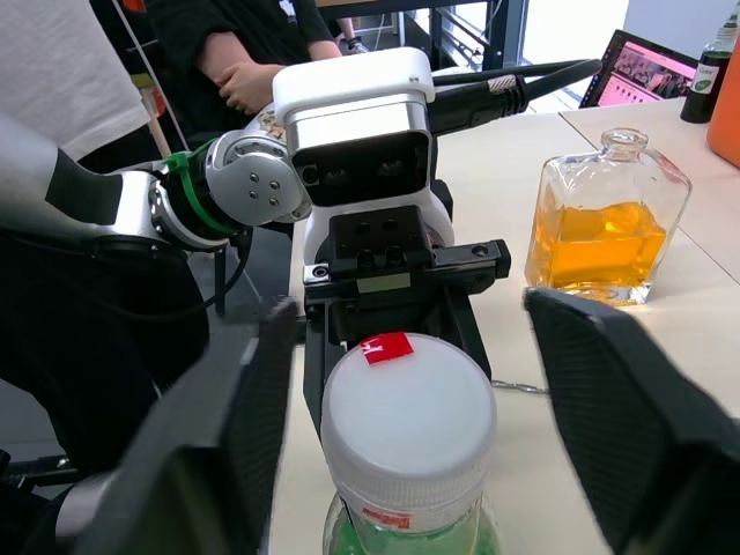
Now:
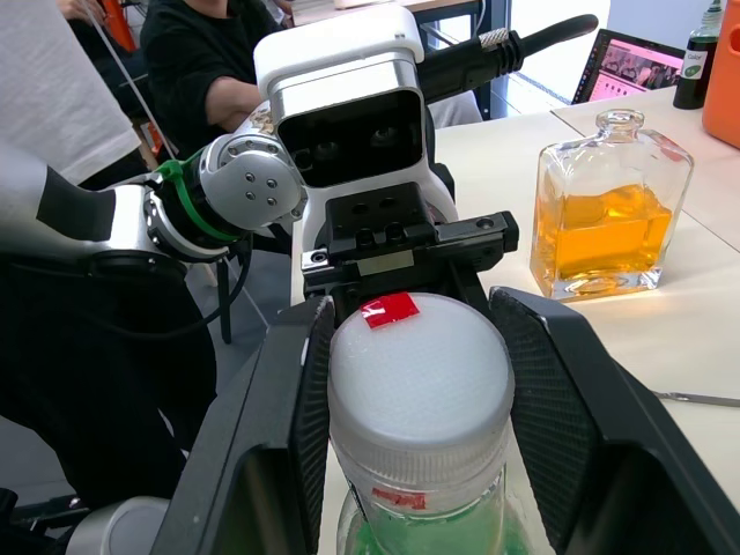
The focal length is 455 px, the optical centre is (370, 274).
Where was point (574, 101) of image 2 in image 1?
[583, 101]
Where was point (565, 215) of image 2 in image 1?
[563, 226]
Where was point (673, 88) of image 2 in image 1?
[682, 99]
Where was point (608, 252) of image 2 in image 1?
[602, 265]
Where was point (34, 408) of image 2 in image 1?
[31, 372]
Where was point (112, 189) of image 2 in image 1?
[119, 173]
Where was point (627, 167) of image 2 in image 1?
[627, 185]
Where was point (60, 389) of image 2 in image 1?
[58, 355]
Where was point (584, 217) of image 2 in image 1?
[581, 231]
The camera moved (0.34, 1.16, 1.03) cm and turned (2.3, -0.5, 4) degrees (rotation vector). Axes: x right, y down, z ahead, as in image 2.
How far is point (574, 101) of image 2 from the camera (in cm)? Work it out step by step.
Same point in image 1: (583, 101)
Lens distortion: small
Without the rotation = (583, 101) rotated by (-2.3, 0.5, -4) degrees = (573, 107)
Parallax in y = 107 − 101 = 6 px, too small to triangulate
Estimated depth ≈ 107.3 cm
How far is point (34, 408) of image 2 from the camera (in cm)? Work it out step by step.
Same point in image 1: (31, 372)
Lens distortion: small
Without the rotation = (31, 372) rotated by (-2.3, 0.5, -4) degrees = (42, 414)
Parallax in x = 42 − 34 = 8 px, too small to triangulate
Estimated depth ≈ 59.4 cm
